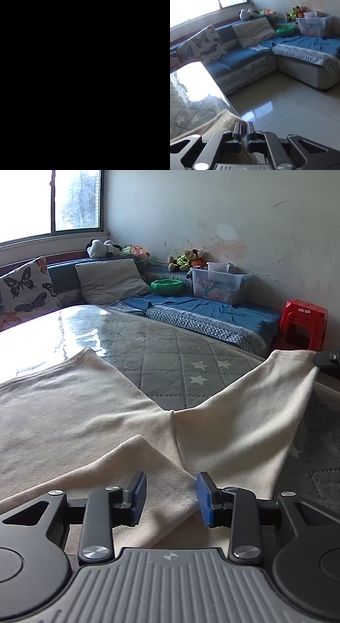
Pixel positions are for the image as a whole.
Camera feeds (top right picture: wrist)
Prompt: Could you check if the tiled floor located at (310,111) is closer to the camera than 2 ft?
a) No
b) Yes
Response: a

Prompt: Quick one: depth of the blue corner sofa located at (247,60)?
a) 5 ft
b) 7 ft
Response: a

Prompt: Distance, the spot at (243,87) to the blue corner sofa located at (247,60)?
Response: 1 ft.

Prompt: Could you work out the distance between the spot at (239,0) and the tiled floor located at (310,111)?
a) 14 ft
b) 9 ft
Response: b

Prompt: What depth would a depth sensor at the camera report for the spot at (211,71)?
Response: 5 ft.

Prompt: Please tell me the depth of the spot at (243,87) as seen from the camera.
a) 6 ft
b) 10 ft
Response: a

